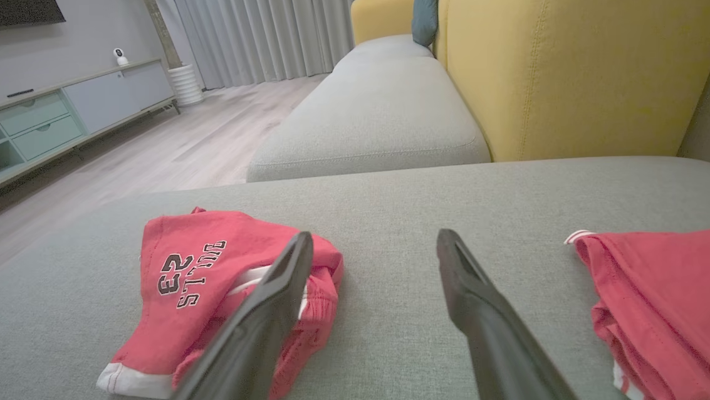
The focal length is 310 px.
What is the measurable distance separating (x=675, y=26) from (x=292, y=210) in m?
0.611

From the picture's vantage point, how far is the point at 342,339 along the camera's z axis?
0.780 feet

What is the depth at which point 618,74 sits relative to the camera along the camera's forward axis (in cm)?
45.5

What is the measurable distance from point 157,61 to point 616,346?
11.421 ft

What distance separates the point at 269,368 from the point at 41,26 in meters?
3.303

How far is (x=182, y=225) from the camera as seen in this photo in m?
0.283

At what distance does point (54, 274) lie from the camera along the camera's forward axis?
0.394 meters

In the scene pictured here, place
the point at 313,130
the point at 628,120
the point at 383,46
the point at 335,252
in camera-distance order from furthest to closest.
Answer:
the point at 383,46
the point at 313,130
the point at 628,120
the point at 335,252

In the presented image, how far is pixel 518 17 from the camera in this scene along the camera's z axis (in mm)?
500

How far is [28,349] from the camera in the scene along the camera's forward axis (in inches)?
11.52

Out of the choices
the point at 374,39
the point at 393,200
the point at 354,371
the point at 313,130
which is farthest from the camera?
the point at 374,39

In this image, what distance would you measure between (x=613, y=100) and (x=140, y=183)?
6.364 ft

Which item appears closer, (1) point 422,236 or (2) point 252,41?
(1) point 422,236

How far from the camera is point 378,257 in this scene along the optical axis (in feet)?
0.993

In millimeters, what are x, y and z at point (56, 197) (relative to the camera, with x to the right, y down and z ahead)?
(-1648, -12, 1716)

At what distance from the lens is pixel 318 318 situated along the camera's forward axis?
0.670 ft

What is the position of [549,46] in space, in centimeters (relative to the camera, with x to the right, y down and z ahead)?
(29.9, -23.7, 46.4)

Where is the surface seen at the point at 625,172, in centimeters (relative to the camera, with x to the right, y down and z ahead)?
(35.2, -3.6, 37.9)

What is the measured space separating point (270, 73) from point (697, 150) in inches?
156.05

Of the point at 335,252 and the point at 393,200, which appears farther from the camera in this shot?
the point at 393,200

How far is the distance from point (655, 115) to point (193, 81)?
3.694 m

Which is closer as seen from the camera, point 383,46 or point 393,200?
point 393,200

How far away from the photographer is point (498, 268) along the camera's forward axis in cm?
26.6
